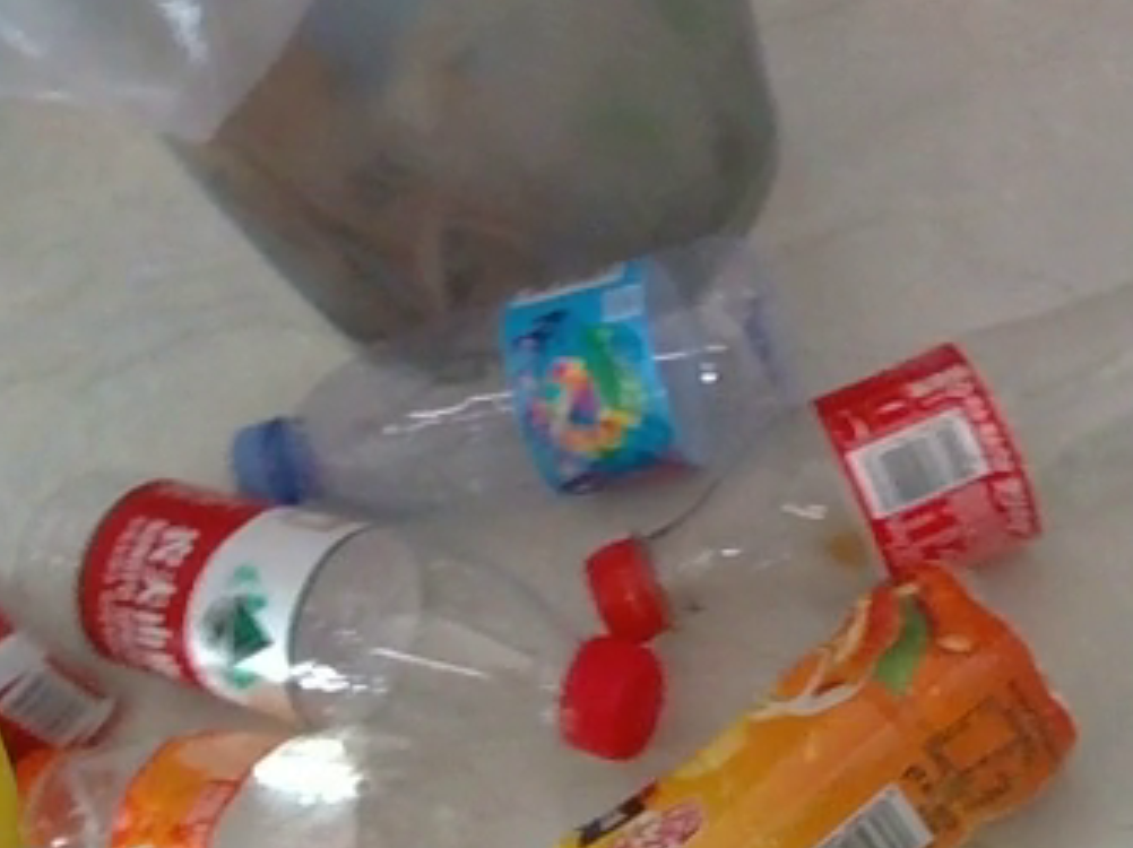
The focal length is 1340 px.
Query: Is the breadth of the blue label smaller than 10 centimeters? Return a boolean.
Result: True
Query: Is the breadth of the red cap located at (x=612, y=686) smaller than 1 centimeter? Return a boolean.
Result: False
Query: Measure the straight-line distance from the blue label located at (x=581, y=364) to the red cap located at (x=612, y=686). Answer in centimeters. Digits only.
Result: 9.7
